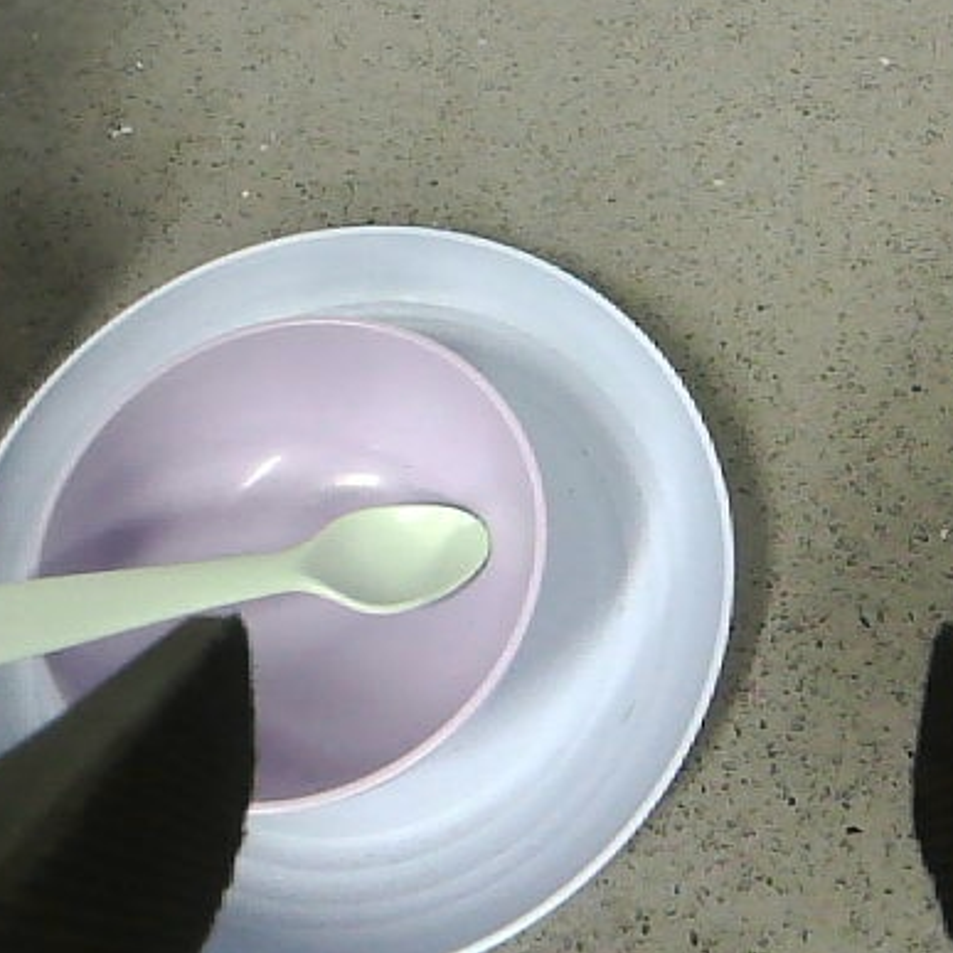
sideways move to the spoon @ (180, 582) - Left: 0.106 m.
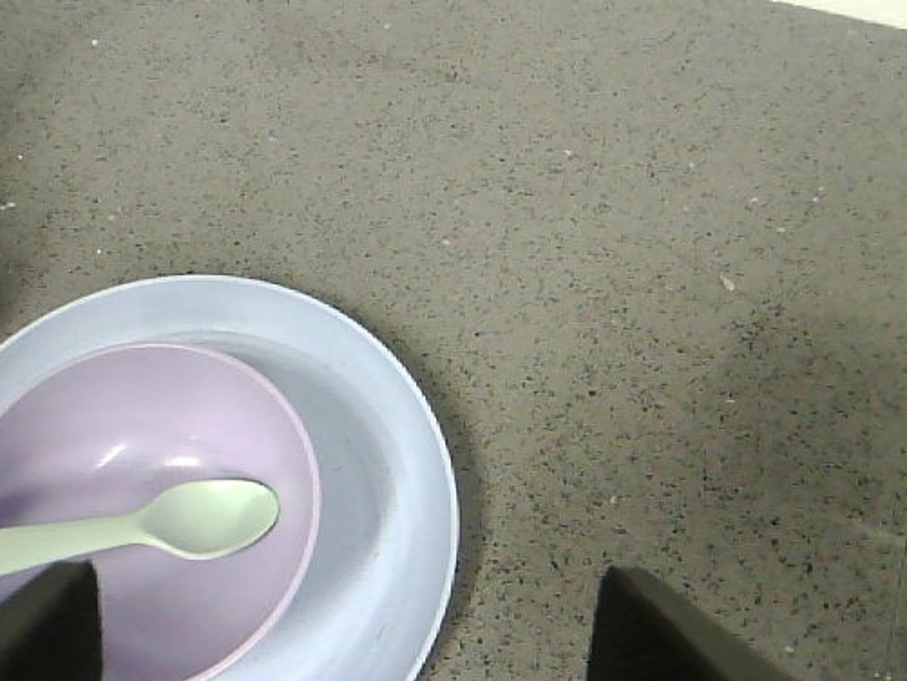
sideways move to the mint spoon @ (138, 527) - Left: 0.077 m.
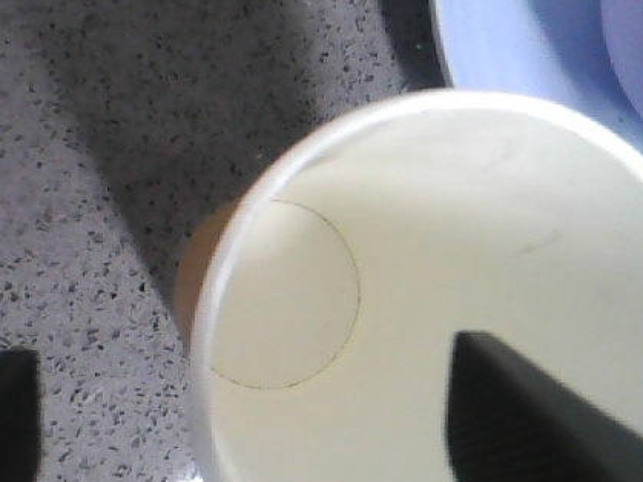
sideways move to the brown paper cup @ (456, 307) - Right: 0.051 m.
